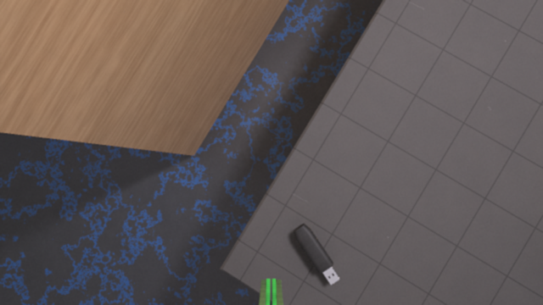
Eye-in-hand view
Operator: Between the plug at (316, 252) and the spot at (219, 259), which is further from where the shot was taken?
Options: the plug at (316, 252) | the spot at (219, 259)
Robot: the spot at (219, 259)
Operator: Quick one: the spot at (359, 2) nearer the lens than the spot at (395, 91)?
Options: No | Yes
Robot: No
Operator: How far off is the spot at (370, 152) from whoever took this picture?
Options: 24.2 centimetres | 14.5 centimetres
Robot: 24.2 centimetres
Operator: Depth of the spot at (454, 173) from the viewer?
Options: 35.6 centimetres | 79.3 centimetres | 53.1 centimetres | 23.8 centimetres
Robot: 23.8 centimetres
Operator: I want the one farther from the camera, the spot at (224, 224) or the spot at (144, 100).
Options: the spot at (144, 100) | the spot at (224, 224)
Robot: the spot at (224, 224)
Operator: I need the actual distance from the plug at (316, 252) to the spot at (144, 100), not the on-screen one.
Options: 36.9 centimetres | 21.4 centimetres | 7.2 centimetres | 12.5 centimetres
Robot: 36.9 centimetres
